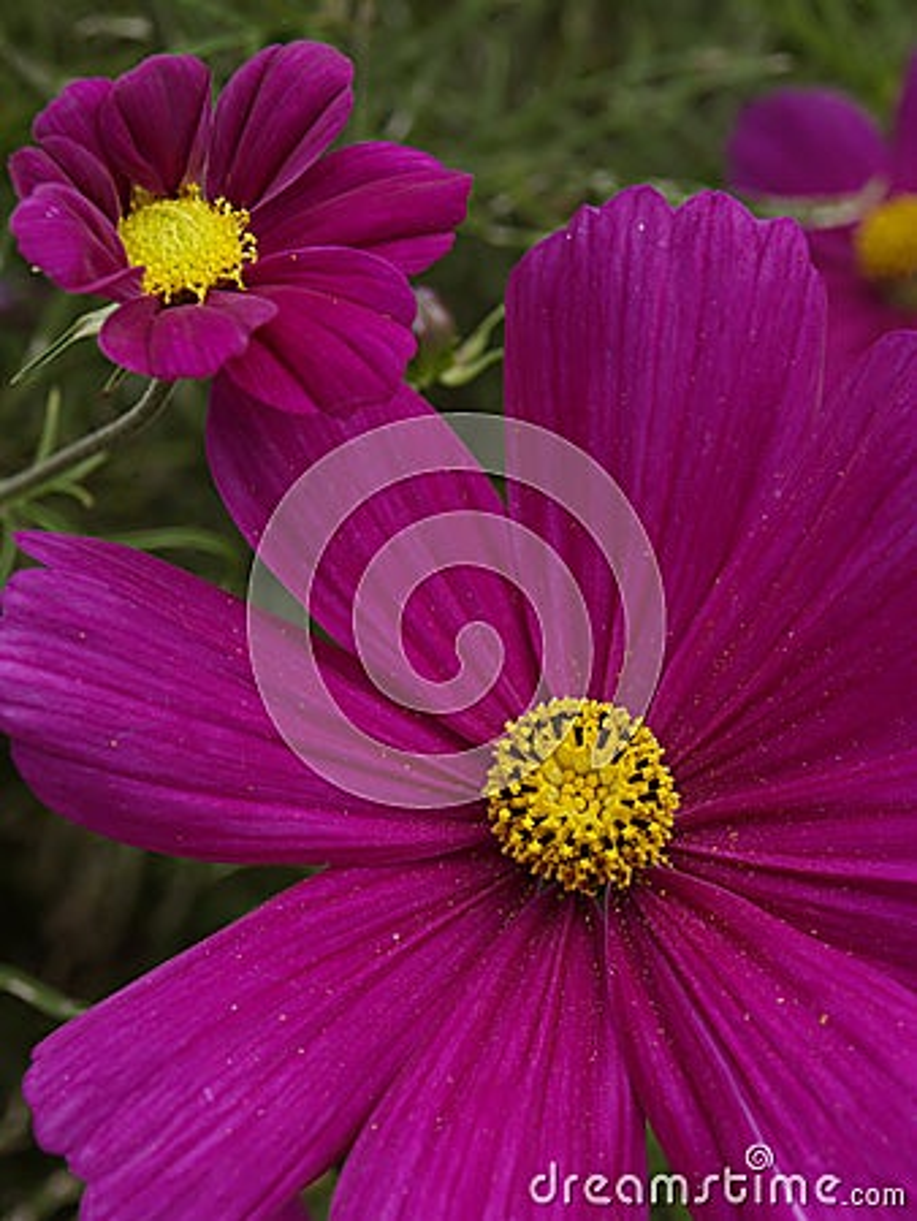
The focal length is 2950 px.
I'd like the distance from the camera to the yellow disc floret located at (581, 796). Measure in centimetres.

around 22.2 cm

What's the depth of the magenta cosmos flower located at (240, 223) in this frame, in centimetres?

around 21.7 cm

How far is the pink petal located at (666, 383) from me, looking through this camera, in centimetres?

around 22.3 cm

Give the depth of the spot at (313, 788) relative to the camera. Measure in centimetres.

around 21.5 cm

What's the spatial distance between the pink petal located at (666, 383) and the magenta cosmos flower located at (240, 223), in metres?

around 0.034 m

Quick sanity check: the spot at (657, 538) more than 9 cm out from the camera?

yes

